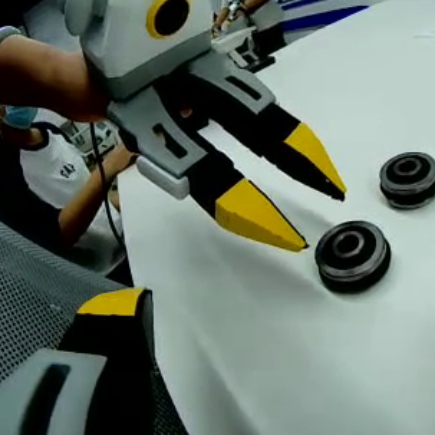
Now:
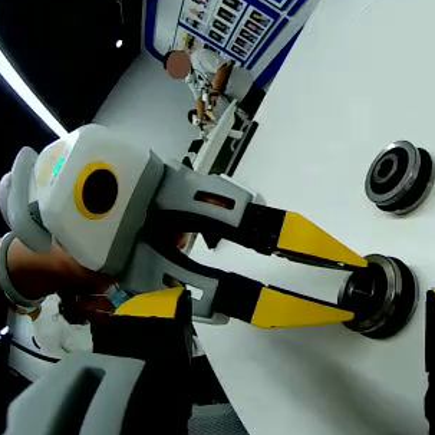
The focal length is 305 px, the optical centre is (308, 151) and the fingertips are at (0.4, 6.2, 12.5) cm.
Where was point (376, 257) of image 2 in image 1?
[375, 229]
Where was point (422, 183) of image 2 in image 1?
[427, 194]
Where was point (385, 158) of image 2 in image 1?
[411, 159]
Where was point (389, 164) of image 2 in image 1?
[412, 165]
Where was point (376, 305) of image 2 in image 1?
[351, 263]
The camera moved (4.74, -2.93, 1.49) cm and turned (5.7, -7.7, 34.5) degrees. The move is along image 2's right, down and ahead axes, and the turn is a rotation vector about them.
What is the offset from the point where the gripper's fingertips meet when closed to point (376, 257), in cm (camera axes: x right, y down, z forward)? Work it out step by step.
In image 1: (375, 229)
Lens distortion: small
Corrected for the turn = (375, 229) rotated by (-5.7, 7.7, -34.5) degrees = (464, 196)
Shift in x = 464 − 376 = 88 px
Pixels from centre = 464 − 308 = 156 px
Depth = (focal length × move right − pixels from centre × move ahead) / shift = (305 × 4.74 − 156 × 1.49) / 88 = (1445.7 − 232.44) / 88 = 1213.26 / 88 = 13.8 cm
Right of the camera ≈ 3.3 cm
Down from the camera ≈ 5.2 cm
Offset = (right, down, depth) − fingertips = (3.3, 5.2, 13.8) − (0.4, 6.2, 12.5) = (2.9, -1.0, 1.3) cm
Between the fingers? maybe
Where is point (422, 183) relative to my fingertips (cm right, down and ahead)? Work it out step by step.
In image 1: (427, 194)
Lens distortion: too large to triangulate
Depth by eye ≈ 15.8 cm
Right of the camera ≈ 6.2 cm
Down from the camera ≈ 1.7 cm
Offset = (right, down, depth) − fingertips = (6.2, 1.7, 15.8) − (0.4, 6.2, 12.5) = (5.8, -4.5, 3.3) cm
Between the fingers? no
